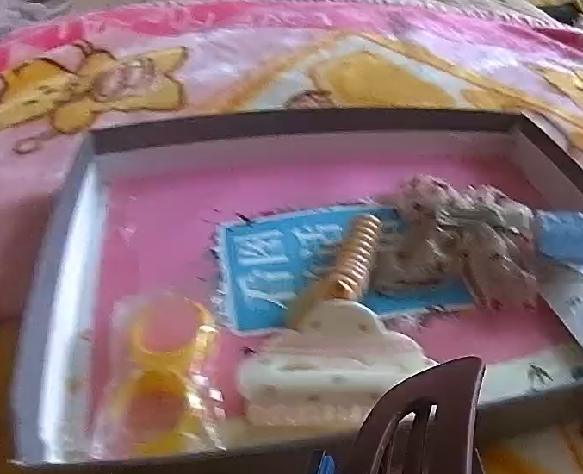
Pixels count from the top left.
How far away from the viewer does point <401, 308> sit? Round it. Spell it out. twenty-five centimetres
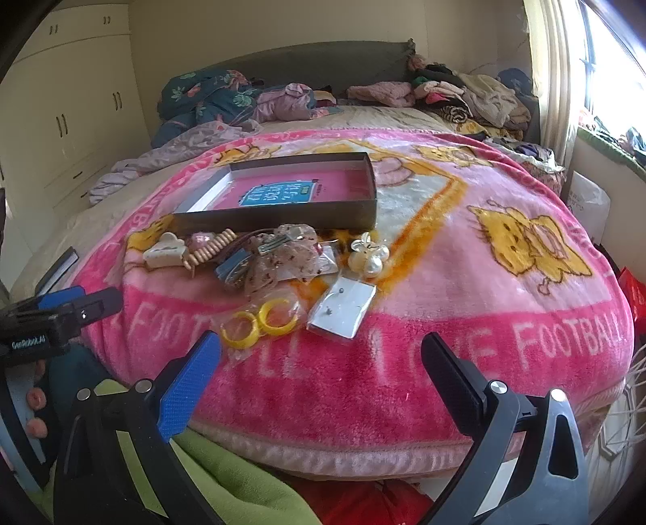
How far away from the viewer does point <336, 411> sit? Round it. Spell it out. seventeen centimetres
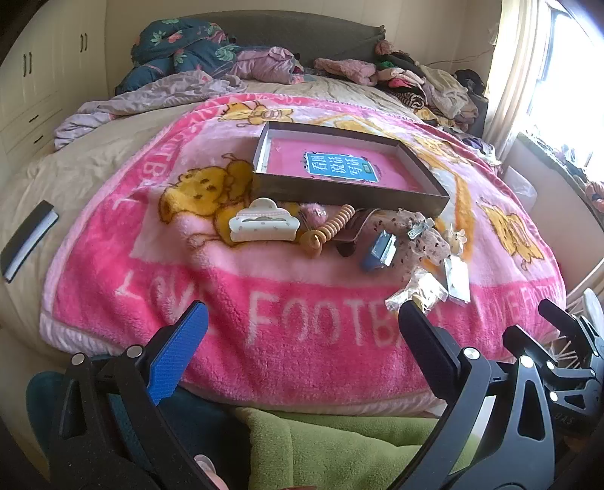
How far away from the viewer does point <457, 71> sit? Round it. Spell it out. one hundred thirty-seven centimetres
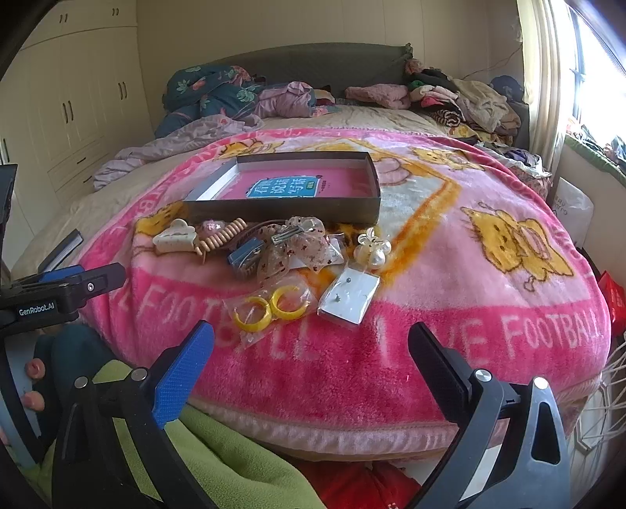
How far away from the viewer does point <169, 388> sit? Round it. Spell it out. six centimetres
